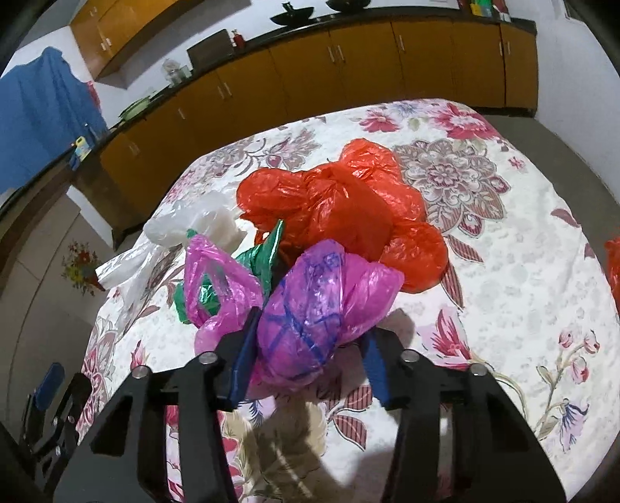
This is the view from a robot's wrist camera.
Question: depth of the point at (107, 264)
Give it in mm. Format: JSON
Answer: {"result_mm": 199}

Question: I'm trying to tell which is farther from the camera, the point at (360, 121) or the point at (228, 358). Format: JSON
Answer: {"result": "point at (360, 121)"}

Question: How do the point at (229, 302) and the point at (159, 177) compare, which is closer to the camera? Format: JSON
Answer: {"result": "point at (229, 302)"}

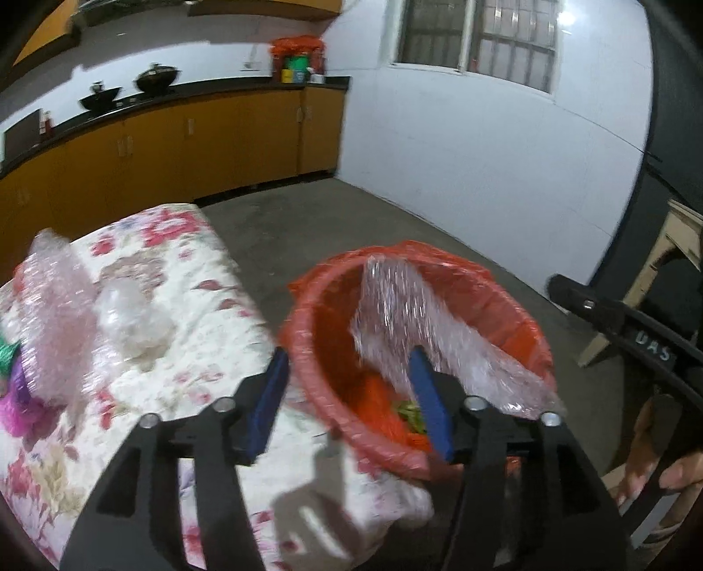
Question: depth of the point at (303, 365)
Give it in mm. Format: JSON
Answer: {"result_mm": 201}

Question: I'm trying to tell which is farther from the camera, the point at (422, 151) or the point at (475, 420). Format: JSON
Answer: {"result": "point at (422, 151)"}

Question: How do the point at (455, 411) and the point at (465, 80) compare, which is closer to the camera? Format: JSON
Answer: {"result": "point at (455, 411)"}

